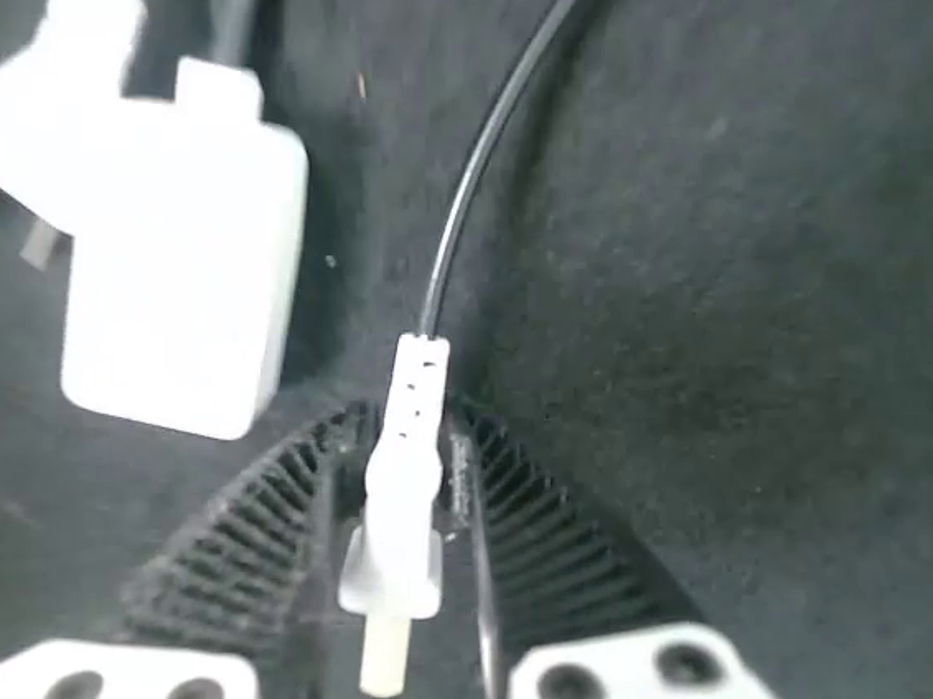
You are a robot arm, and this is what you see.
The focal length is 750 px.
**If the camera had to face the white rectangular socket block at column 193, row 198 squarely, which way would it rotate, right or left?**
left

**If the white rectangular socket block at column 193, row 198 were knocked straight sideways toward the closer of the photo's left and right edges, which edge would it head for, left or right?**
left

